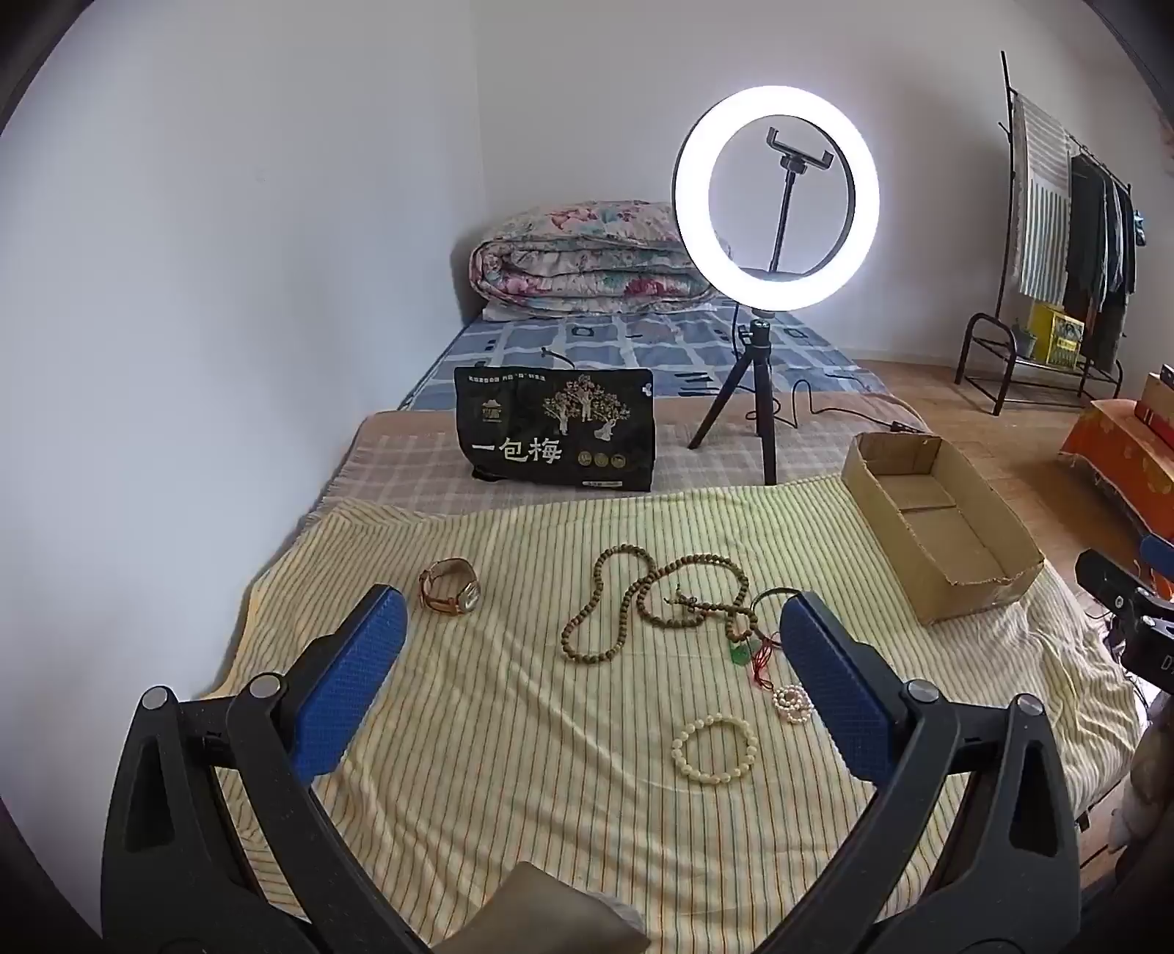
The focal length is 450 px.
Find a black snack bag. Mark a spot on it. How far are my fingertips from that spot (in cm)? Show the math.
Where the fingertips would meet: at (587, 580), depth ≈ 13.1 cm
Black snack bag: at (555, 430), depth ≈ 51.8 cm
Forward = object depth - fingertip depth = 51.8 - 13.1 = 38.7 cm
Right of the fingertips ≈ -3.8 cm
Down from the fingertips ≈ -7.2 cm
Distance = sqrt(forward^2 + right^2 + down^2) = sqrt(38.7^2 + (-3.8)^2 + (-7.2)^2) = 39.5 cm
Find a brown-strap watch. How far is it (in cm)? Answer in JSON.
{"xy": [450, 585], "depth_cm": 40.7}
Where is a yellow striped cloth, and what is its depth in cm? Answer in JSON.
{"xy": [478, 734], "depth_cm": 28.4}
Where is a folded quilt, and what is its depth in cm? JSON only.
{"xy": [588, 257], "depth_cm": 116.3}
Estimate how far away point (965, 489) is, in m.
0.428
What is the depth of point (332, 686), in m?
0.070
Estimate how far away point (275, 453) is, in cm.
45.0
